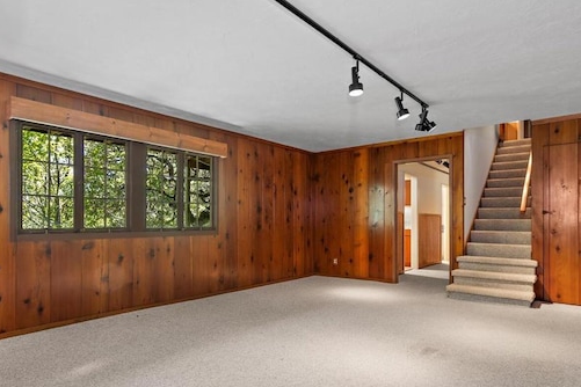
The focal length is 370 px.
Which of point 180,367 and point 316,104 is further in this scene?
point 316,104

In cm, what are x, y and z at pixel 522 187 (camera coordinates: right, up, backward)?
(402, 10, -680)

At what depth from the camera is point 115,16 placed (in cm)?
230

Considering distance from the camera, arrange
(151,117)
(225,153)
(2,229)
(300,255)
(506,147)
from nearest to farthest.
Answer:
(2,229), (151,117), (225,153), (300,255), (506,147)

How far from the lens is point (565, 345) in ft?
10.3

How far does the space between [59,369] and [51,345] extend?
0.55 meters

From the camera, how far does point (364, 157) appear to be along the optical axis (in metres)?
6.54

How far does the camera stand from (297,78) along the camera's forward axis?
339 cm

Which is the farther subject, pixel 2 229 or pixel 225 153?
pixel 225 153

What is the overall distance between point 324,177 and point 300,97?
10.2 feet

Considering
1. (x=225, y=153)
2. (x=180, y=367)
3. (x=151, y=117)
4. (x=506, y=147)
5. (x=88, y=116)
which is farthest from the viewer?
(x=506, y=147)

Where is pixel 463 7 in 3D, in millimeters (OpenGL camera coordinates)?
(998, 1078, -2288)

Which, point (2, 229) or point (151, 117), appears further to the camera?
point (151, 117)

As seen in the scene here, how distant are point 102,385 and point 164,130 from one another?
2921mm

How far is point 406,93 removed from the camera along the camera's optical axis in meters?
3.75

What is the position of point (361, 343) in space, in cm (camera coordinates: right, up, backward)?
(58, -125, -309)

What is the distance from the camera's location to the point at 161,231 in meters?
4.37

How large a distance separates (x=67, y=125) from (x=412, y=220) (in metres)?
6.88

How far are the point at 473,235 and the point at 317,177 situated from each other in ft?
8.96

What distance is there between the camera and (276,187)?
6.19 meters

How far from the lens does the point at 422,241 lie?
8.47m

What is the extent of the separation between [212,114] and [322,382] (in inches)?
128

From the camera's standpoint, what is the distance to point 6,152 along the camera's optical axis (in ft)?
10.3
